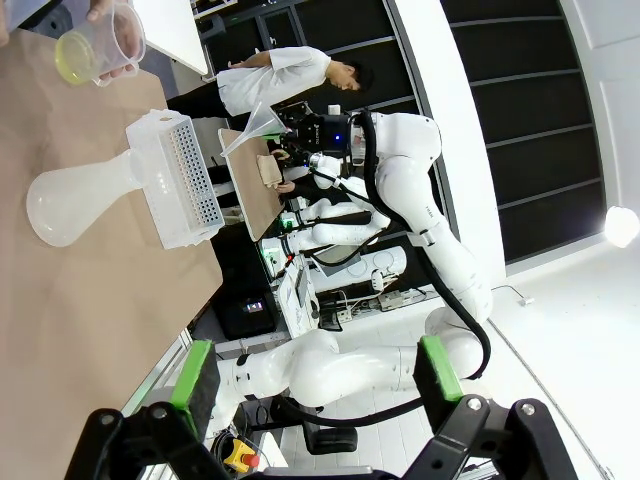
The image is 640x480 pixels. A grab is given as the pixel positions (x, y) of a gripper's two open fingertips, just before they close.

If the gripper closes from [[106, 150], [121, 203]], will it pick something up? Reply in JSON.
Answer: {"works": true}

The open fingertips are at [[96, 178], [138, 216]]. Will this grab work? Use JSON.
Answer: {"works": false, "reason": "slips"}

